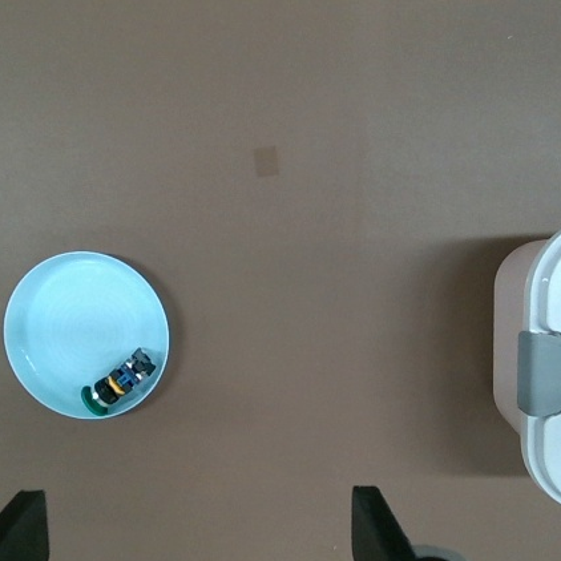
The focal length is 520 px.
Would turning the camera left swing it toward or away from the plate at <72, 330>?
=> toward
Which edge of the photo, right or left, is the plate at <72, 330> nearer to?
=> left
